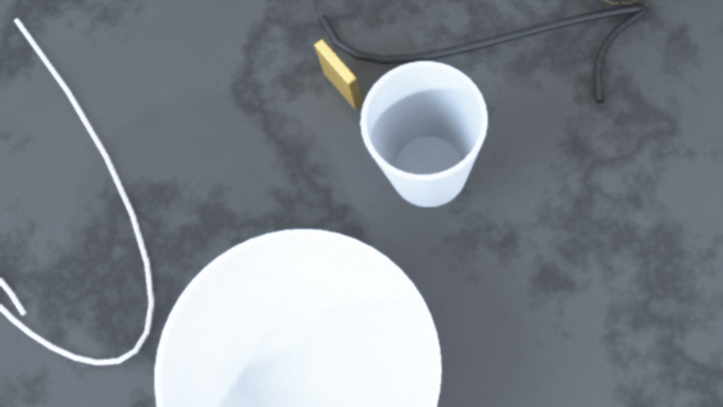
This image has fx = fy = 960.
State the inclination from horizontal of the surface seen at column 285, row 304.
roughly 51°

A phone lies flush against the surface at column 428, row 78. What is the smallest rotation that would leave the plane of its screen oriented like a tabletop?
roughly 83°

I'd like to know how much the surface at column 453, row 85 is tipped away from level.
roughly 83°

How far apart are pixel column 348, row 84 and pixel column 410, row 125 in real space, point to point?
roughly 52 mm

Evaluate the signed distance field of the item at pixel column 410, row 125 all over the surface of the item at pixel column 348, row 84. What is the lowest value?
roughly 37 mm

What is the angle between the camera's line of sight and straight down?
roughly 17°

